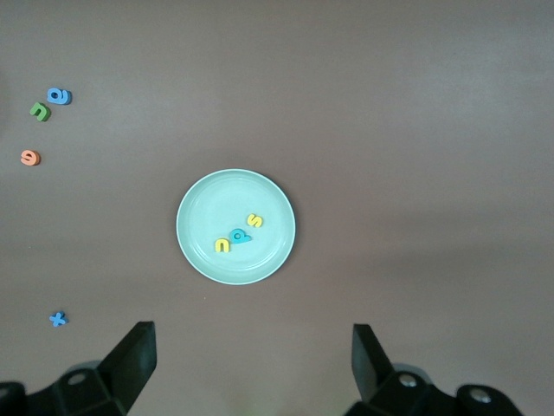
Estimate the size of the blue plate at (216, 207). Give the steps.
Real size ≈ 19.9 cm
Edge pixels: (177, 227), (294, 227)
Size in pixels = 294 − 177 = 117 px
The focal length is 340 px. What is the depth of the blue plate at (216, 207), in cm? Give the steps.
Depth = focal length × real size / size in pixels = 340 × 19.9 / 117 = 57.8 cm
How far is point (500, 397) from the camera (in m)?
0.096
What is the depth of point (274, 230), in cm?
57.8
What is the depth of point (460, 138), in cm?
55.0
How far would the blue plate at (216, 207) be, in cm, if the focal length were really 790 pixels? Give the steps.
Depth = focal length × real size / size in pixels = 790 × 19.9 / 117 = 134.4 cm
